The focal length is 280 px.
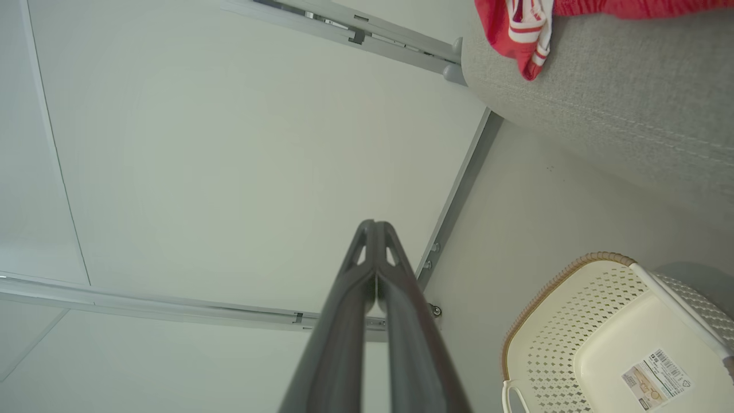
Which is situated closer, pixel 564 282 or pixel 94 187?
pixel 564 282

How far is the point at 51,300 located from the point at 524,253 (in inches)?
58.58

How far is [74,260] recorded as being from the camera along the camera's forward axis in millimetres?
908

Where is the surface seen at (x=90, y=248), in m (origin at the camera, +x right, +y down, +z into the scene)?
(-0.915, 0.142, 0.899)

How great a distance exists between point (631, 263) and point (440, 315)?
747 mm

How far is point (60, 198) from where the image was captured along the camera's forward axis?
2.649ft

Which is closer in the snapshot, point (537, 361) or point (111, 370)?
point (537, 361)

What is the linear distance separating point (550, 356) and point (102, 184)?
119.2cm

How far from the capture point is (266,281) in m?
1.03

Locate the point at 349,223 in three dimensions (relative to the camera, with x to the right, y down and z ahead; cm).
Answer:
(-5.5, 5.9, 94.4)

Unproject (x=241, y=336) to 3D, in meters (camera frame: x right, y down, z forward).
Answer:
(-0.422, 0.445, 0.944)

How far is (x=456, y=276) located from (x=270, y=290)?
26.58 inches

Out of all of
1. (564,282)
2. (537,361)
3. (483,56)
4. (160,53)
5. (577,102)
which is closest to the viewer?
(577,102)

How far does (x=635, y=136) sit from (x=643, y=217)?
36.9 centimetres

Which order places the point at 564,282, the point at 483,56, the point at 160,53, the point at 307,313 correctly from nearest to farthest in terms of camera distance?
the point at 483,56 < the point at 564,282 < the point at 160,53 < the point at 307,313

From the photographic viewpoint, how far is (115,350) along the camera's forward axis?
0.83 meters

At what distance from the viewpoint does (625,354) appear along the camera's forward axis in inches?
16.40

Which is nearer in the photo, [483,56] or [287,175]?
[483,56]

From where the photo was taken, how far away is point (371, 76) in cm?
74.2

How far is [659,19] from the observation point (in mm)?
151

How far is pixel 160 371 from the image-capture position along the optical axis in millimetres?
804

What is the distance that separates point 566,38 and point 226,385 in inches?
41.25

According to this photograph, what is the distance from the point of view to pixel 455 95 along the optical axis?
78.3 cm
